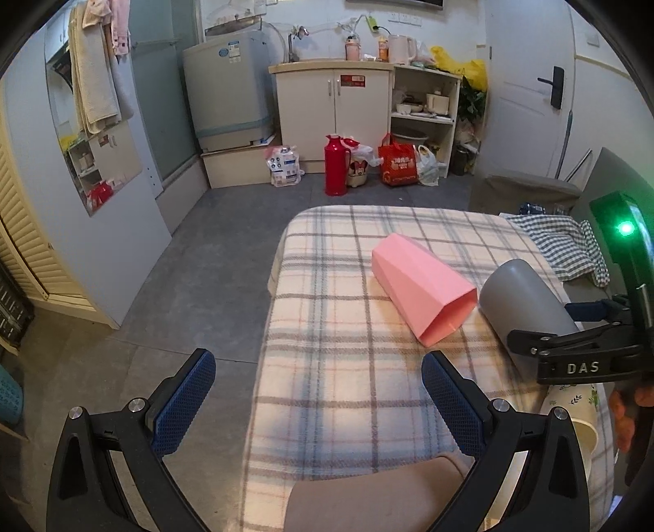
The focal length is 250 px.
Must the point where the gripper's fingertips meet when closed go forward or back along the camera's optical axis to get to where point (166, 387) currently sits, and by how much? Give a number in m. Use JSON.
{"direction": "back", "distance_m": 0.058}

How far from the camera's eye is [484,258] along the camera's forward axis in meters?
0.276

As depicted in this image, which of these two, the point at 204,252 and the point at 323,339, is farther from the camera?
the point at 204,252

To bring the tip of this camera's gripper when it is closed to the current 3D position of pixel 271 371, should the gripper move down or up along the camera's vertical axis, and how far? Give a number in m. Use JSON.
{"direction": "down", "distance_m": 0.040}

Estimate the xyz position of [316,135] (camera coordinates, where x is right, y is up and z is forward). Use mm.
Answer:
(-7, 936, 1436)

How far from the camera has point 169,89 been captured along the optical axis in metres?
0.973

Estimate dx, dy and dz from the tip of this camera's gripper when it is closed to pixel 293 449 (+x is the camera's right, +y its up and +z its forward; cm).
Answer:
(-1.8, -8.7, 2.0)

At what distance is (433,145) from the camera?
1.549 meters

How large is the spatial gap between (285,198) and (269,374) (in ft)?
4.477

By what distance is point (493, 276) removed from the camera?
0.623ft

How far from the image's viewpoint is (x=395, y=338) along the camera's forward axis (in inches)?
8.34

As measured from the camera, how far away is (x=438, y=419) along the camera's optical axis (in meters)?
0.158

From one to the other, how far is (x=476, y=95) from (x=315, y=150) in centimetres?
126.3

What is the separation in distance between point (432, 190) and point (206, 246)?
1.410 meters

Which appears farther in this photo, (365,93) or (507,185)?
(365,93)

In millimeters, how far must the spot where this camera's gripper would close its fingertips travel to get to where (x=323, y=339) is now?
86

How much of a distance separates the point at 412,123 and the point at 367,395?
6.083ft

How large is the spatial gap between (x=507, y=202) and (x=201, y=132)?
1734 mm

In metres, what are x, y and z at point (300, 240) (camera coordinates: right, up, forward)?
(-0.022, 0.050, 0.310)

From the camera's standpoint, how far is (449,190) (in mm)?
1466

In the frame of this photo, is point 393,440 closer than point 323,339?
Yes

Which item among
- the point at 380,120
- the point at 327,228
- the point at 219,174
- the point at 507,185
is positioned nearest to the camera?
the point at 327,228

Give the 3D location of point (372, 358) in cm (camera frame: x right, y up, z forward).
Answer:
(4.6, -6.6, 20.1)

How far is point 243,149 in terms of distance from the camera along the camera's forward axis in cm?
142.8

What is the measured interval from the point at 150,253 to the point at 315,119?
124.0 cm

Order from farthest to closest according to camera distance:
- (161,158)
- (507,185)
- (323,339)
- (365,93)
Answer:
(365,93) → (161,158) → (507,185) → (323,339)

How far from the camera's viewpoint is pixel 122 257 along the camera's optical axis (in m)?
0.852
